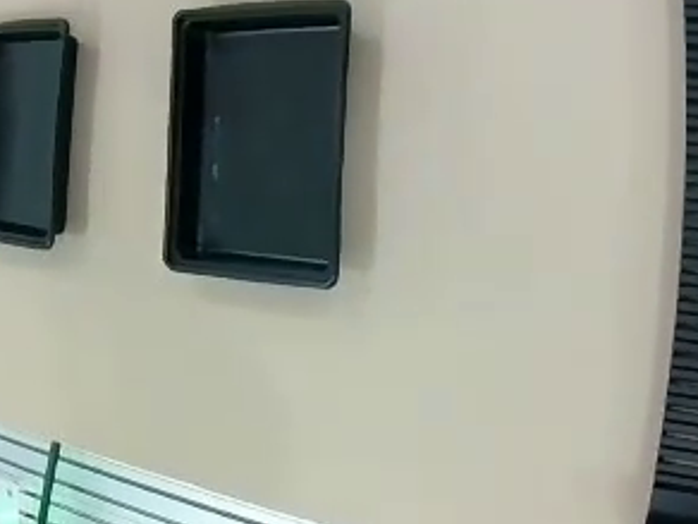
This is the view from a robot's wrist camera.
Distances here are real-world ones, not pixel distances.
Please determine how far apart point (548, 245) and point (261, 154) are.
0.214 m
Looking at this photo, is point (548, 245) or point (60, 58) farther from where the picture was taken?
Point (60, 58)
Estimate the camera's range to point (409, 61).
0.558 m
